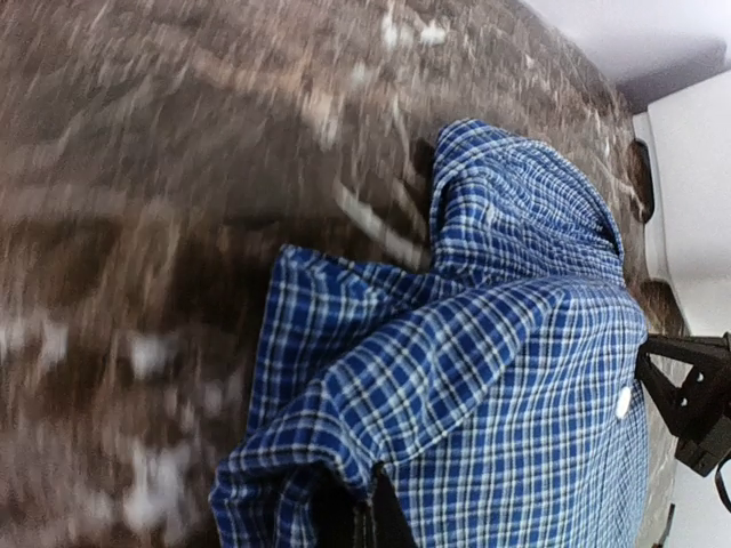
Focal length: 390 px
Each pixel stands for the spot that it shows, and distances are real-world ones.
How far would I have to move to get from the spot at (77, 251) to the spot at (549, 164) in a straight line?
approximately 19.2 centimeters
How far would I have to move to get from the spot at (484, 483) to the spot at (185, 172) in a straight line?
approximately 13.4 centimeters
How far would I have to move to get from the spot at (201, 288) to the spot at (121, 105) in a straight line?
approximately 5.1 centimeters
which of the spot at (549, 164) and the spot at (77, 251) does the camera see from farther away
the spot at (549, 164)
